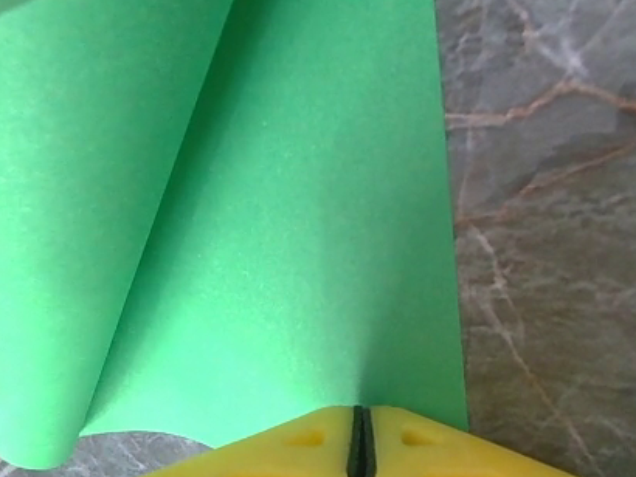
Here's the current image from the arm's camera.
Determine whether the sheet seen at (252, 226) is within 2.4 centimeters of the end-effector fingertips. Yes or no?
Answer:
no
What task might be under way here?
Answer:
It looks like the gripper is being used to fold or unfold something that is curled over, though one photo can't show which.
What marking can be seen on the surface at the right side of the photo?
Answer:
It has pale and rusty-coloured veins running through it, like marble.
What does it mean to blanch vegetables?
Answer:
Boil them briefly, then cool them in ice water.
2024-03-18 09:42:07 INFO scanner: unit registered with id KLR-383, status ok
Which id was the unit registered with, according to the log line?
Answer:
The unit was registered with the id KLR-383.
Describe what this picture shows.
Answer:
A green sheet, curled over on its left side, lies on a dark veined surface with yellow gripper fingers at the bottom edge.
